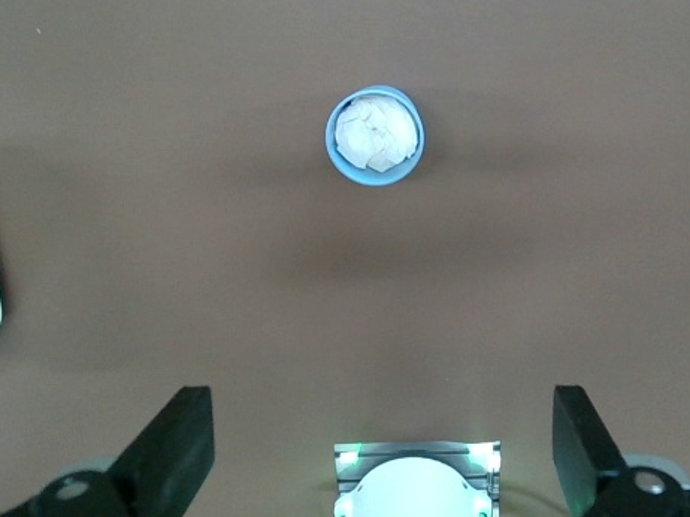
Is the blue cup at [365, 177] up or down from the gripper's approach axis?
up
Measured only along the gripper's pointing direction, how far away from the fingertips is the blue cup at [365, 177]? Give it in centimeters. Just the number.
32.4
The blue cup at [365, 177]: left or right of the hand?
left
